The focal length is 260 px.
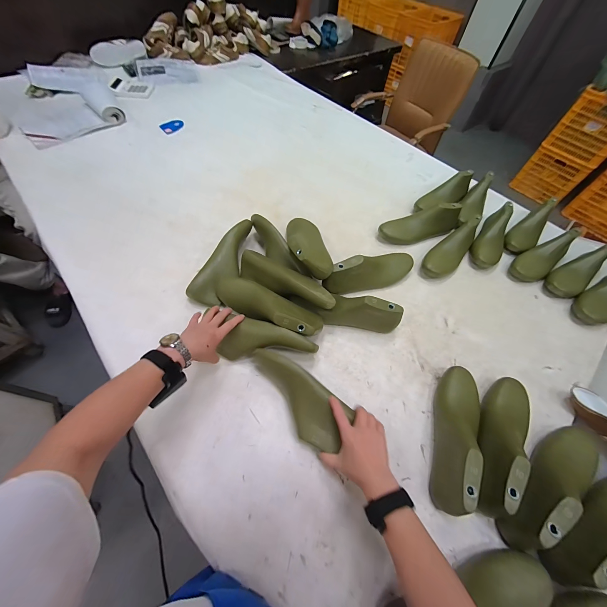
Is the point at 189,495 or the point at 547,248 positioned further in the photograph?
the point at 547,248

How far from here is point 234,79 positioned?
1.366 metres

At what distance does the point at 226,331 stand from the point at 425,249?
0.622 m

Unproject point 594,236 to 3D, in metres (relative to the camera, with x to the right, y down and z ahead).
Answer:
(1.330, -0.306, 1.174)

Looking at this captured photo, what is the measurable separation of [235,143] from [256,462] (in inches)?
44.65

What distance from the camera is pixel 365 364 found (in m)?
0.596

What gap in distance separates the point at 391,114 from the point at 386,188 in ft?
4.537

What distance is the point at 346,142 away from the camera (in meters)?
1.089

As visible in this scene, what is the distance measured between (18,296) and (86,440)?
5.063ft

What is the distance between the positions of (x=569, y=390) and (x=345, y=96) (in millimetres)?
2195

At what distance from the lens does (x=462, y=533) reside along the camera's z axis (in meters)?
0.447

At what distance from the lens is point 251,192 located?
902mm

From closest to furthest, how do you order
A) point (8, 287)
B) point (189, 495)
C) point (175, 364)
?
point (175, 364)
point (189, 495)
point (8, 287)

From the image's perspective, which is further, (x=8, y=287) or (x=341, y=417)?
(x=8, y=287)

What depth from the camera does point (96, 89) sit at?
1.072 m

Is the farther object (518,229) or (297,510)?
(518,229)

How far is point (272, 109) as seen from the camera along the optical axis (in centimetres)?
123.0

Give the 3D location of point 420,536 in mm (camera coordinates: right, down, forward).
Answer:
(145, 290, 320)

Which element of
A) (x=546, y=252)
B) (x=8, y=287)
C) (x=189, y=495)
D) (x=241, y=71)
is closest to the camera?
(x=189, y=495)

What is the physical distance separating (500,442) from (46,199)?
49.76 inches

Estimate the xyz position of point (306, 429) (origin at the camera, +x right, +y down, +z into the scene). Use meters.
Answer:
(0.005, 0.238, 0.485)

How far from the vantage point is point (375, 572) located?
16.41 inches

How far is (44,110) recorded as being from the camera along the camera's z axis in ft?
3.147
